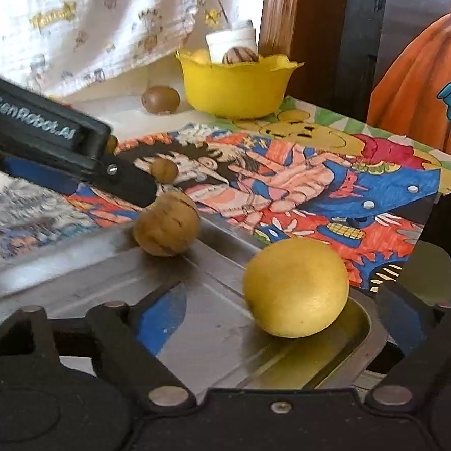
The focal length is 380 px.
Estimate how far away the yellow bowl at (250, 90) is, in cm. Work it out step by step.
True size ≈ 16.6 cm
Edges: (184, 82), (286, 88)
Size in the image = √((286 - 184)² + (88 - 82)²) = 102 px
Distance = focal length · true size / size in the image = 380 · 16.6 / 102 = 61.8 cm
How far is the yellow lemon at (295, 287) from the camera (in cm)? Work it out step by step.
True size ≈ 5.5 cm
Edges: (249, 309), (344, 265)
Size in the image = √((344 - 249)² + (309 - 265)²) = 105 px
Distance = focal length · true size / size in the image = 380 · 5.5 / 105 = 19.9 cm
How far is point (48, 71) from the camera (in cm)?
43.3
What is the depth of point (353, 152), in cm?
54.3
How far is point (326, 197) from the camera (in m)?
0.378
